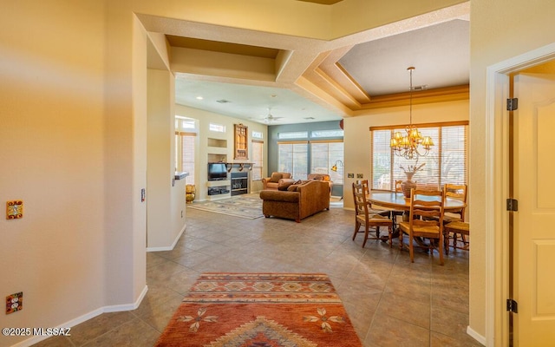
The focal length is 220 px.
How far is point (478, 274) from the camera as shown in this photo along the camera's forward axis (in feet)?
5.62

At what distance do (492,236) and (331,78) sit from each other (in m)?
3.97

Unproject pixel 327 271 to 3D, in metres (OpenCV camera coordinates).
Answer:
(0.65, 1.28, 2.84)

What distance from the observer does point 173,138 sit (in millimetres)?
3568

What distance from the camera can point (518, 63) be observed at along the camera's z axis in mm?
1447

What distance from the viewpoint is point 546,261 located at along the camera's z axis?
1539mm

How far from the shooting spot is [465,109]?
17.2 ft

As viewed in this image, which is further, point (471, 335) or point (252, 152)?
point (252, 152)

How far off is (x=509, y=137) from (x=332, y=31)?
203cm

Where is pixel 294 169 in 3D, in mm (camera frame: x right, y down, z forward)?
(833, -192, 10781)

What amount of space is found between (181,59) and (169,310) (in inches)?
136

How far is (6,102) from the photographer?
59.8 inches

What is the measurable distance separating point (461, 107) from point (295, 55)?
15.5ft

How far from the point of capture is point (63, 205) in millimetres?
1804

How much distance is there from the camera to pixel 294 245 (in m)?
3.79

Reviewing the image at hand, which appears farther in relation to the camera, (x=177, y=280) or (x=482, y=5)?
(x=177, y=280)

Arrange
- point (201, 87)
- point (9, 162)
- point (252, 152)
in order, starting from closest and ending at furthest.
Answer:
point (9, 162) < point (201, 87) < point (252, 152)

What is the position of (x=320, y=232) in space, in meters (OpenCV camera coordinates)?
(0.89, 1.21, 4.52)

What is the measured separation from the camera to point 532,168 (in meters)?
1.56

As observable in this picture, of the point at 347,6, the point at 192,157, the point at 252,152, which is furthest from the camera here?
the point at 252,152

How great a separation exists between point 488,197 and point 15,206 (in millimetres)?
3460

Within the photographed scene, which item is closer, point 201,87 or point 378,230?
point 378,230

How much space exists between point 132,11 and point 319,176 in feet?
26.7
